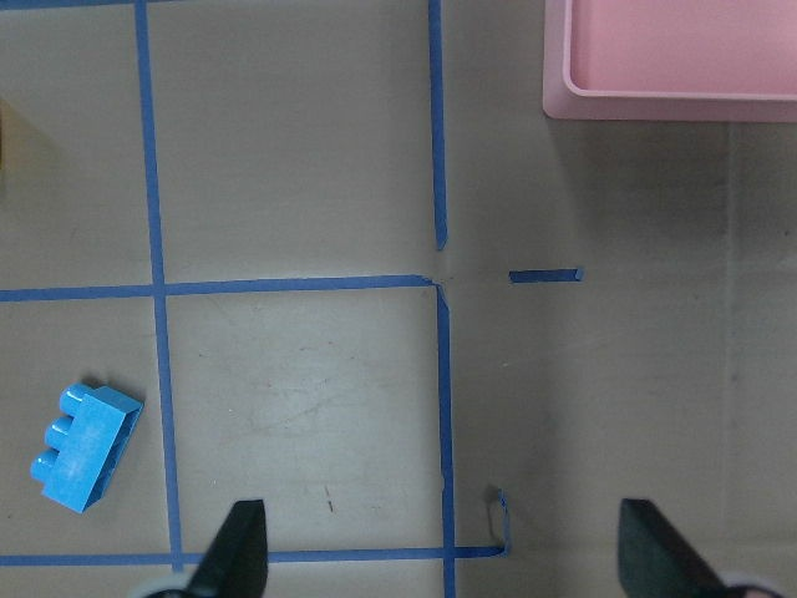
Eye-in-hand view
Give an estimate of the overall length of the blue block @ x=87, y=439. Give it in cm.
~10.0cm.
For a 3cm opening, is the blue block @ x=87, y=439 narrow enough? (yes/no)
No.
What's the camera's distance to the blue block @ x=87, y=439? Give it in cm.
~47.0cm.
